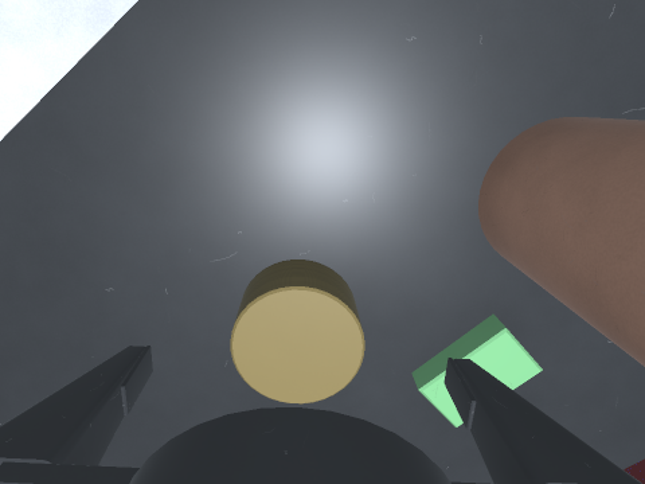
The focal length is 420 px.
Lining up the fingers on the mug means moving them 80 millimetres to the right and 54 millimetres up.
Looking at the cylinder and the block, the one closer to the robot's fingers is the cylinder.
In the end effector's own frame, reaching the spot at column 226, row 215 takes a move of 34 millimetres to the left, 36 millimetres up and 60 millimetres forward.
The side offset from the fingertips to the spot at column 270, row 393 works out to 12 millimetres to the left.
